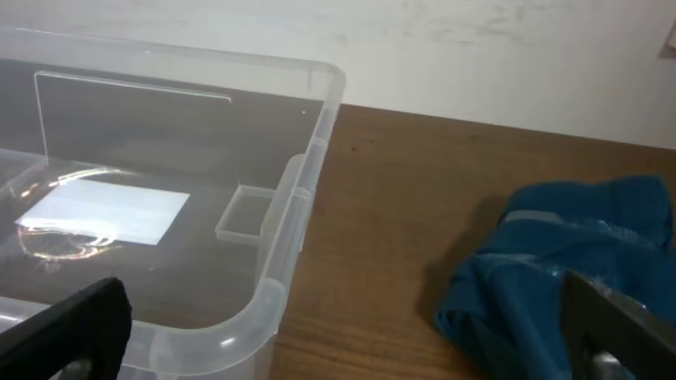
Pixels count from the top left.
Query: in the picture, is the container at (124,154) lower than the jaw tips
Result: No.
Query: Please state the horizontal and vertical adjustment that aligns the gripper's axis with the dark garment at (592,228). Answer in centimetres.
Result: The sideways and vertical offset from the gripper's axis to the dark garment at (592,228) is 19.6 cm to the right and 10.9 cm down.
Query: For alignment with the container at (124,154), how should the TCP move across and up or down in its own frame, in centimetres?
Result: To center the container at (124,154) on the tool axis, the gripper moves 20.9 cm to the left and 10.9 cm down.
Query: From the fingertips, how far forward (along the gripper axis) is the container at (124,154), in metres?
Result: Still 0.307 m.
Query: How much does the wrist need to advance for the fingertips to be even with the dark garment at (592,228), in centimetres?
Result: Estimated 18.2 cm.
